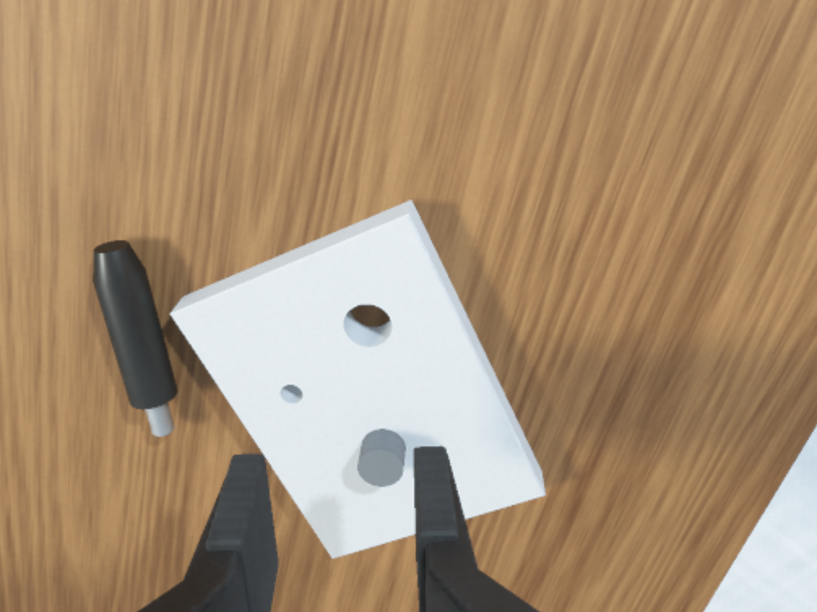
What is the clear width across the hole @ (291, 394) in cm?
0.5cm
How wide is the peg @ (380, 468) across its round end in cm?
1.1cm
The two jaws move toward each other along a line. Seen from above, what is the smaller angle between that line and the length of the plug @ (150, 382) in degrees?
86°
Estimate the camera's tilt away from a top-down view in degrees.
27°
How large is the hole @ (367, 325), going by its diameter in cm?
1.1cm
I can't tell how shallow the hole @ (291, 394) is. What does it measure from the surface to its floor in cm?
0.4cm
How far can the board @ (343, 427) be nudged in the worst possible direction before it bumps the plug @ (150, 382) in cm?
0.5cm
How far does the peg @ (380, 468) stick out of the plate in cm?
0.8cm
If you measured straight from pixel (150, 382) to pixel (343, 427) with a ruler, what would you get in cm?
4.7cm
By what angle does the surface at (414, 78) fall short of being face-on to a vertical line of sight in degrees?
0°
